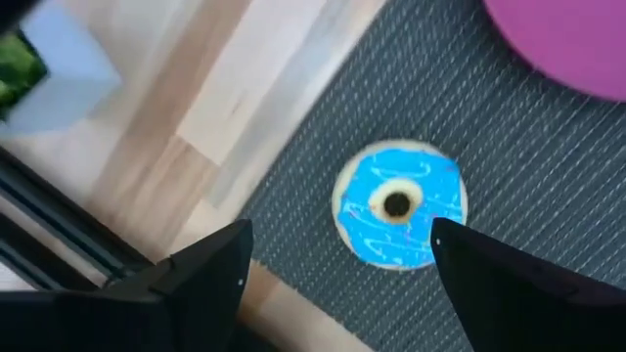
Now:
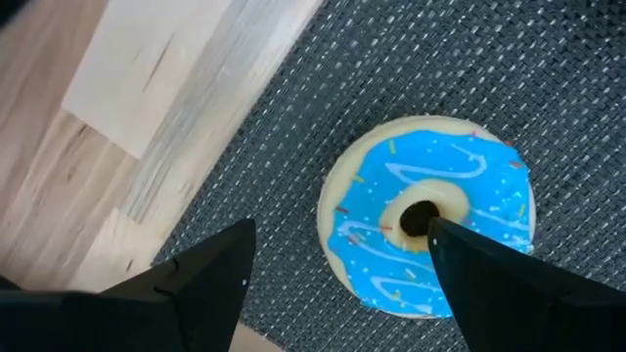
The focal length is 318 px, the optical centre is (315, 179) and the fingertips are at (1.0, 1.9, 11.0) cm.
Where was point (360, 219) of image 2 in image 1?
[356, 202]
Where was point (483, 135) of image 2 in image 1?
[430, 151]
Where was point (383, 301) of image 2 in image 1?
[372, 255]
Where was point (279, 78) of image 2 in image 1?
[309, 117]
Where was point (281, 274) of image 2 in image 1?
[308, 245]
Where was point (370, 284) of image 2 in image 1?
[363, 243]
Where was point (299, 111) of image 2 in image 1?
[322, 137]
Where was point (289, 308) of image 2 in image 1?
[313, 270]
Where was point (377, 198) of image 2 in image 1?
[366, 189]
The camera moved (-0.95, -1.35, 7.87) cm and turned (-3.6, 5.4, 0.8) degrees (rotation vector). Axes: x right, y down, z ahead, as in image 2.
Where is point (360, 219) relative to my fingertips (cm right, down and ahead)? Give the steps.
In image 1: (356, 202)
Lens distortion: small
Corrected for the turn = (356, 202) rotated by (3.6, -5.4, -0.8) degrees = (326, 182)
Shift in y = 182 - 219 = -37 px
Pixels from centre = 182 - 179 = 3 px
Depth = (focal length × move down - pixels from centre × move ahead) / shift = (318 × (-1.35) - 3 × 7.87) / (-37) = (-429.3 - 23.61) / (-37) = -452.91 / (-37) = 12.2 cm
Right of the camera = (x - centre x) × depth / focal length = (360 - 315) × 12.2 / 318 = 1.7 cm
Down from the camera = (y - centre y) × depth / focal length = (219 - 179) × 12.2 / 318 = 1.5 cm
Offset = (right, down, depth) - fingertips = (1.7, 1.5, 12.2) - (1.0, 1.9, 11.0) = (0.7, -0.4, 1.2) cm
Is that point where the fingertips would close? maybe
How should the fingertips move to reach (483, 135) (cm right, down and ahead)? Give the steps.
In image 1: (430, 151)
Lens distortion: small
Corrected for the turn = (430, 151) rotated by (3.6, -5.4, -0.8) degrees = (397, 130)
Shift in x = 397 - 483 = -86 px
Pixels from centre = 397 - 315 = 82 px
Depth = (focal length × move right - pixels from centre × move ahead) / shift = (318 × (-0.95) - 82 × 7.87) / (-86) = (-302.1 - 645.34) / (-86) = -947.44 / (-86) = 11.0 cm
Right of the camera = (x - centre x) × depth / focal length = (483 - 315) × 11.0 / 318 = 5.8 cm
Down from the camera = (y - centre y) × depth / focal length = (135 - 179) × 11.0 / 318 = -1.5 cm
Offset = (right, down, depth) - fingertips = (5.8, -1.5, 11.0) - (1.0, 1.9, 11.0) = (4.8, -3.4, 0.0) cm
Is that point where the fingertips would close? no
